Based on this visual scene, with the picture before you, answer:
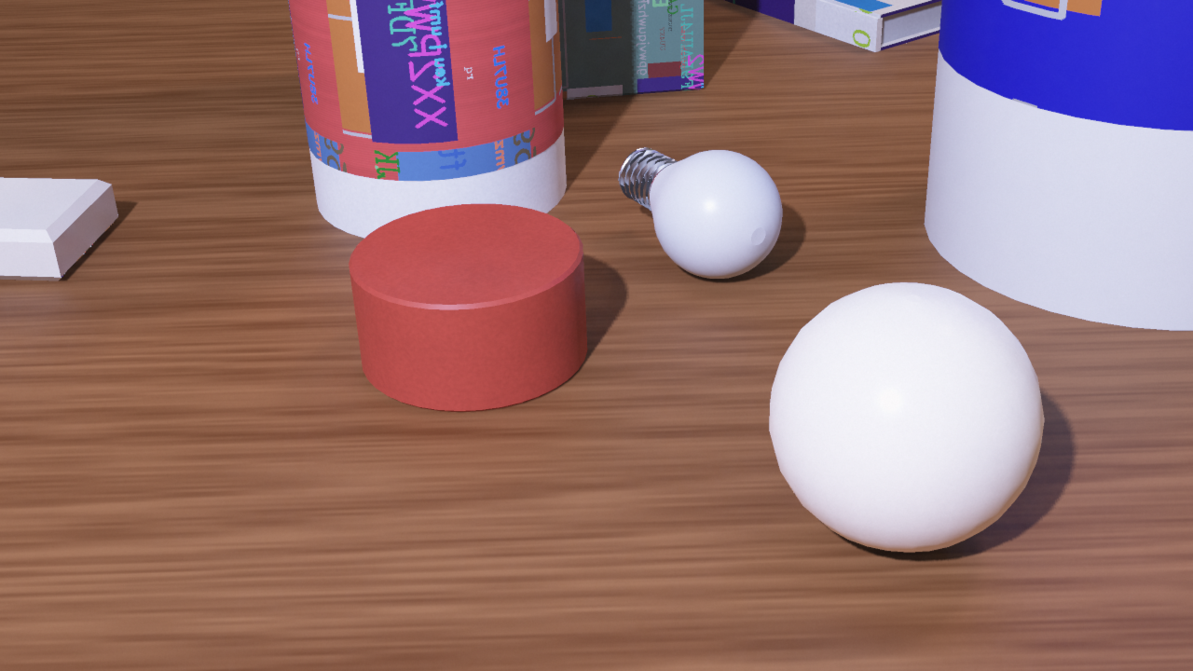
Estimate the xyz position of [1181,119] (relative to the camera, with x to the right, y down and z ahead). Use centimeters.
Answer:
(10.3, -3.8, 25.9)

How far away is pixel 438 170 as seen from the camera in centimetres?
31.4

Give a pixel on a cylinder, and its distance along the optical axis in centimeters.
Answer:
[470,306], 25.2 centimeters

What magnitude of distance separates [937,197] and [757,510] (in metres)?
0.104

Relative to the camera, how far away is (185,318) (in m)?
0.297

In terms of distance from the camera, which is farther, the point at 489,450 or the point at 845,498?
the point at 489,450

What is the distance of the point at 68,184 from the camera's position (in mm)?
328

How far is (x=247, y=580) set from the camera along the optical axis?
223 mm

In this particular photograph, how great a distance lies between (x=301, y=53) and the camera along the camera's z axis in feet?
1.039

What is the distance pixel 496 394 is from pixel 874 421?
8.1cm

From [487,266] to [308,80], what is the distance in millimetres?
81

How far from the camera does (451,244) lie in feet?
0.894

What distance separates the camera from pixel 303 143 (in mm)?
377

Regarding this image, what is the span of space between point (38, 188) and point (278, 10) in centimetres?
16.9

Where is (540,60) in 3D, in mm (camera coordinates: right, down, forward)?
(-12, -59, 317)

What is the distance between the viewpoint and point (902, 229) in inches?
12.63

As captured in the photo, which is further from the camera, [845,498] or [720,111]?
[720,111]

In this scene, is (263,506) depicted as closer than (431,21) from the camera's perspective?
Yes
